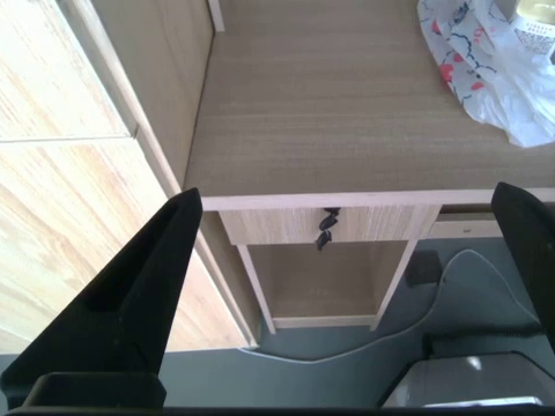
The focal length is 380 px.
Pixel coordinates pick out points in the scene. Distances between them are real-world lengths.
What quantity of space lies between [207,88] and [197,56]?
0.140 feet

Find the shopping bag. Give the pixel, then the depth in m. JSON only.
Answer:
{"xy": [518, 104], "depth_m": 0.419}

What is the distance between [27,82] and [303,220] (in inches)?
12.10

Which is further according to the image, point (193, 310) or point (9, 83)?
point (193, 310)

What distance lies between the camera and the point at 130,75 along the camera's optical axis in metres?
0.321

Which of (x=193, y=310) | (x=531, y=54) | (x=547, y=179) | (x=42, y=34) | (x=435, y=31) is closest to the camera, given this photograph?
(x=42, y=34)

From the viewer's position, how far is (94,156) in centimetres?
36.6

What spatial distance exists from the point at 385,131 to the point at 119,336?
0.450 metres

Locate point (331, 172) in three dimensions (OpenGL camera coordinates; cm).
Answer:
(6.2, 4.0, -44.7)

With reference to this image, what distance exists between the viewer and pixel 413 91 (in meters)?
0.519

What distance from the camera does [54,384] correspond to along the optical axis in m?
0.069

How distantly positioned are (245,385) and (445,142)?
796 millimetres

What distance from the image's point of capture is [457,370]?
2.963 feet

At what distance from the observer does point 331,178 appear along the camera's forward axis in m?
0.442

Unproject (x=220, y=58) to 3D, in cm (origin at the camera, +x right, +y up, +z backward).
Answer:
(-8.4, 22.0, -58.2)

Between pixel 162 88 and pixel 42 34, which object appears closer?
pixel 42 34

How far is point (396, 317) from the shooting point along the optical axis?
1035mm

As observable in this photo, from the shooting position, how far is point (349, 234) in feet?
1.734
